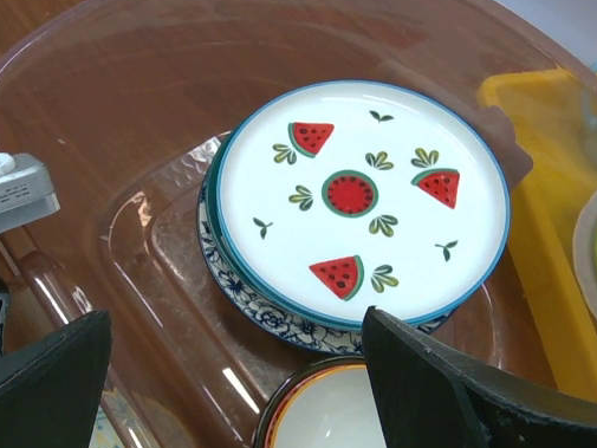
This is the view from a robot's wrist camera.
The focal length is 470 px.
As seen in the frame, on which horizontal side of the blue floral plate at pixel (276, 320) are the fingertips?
left
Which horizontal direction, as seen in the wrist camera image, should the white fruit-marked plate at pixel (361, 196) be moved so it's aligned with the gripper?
left
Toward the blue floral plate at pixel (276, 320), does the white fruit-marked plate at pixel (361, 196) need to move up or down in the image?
down
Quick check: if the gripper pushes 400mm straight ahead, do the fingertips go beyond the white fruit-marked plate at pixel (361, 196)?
Yes
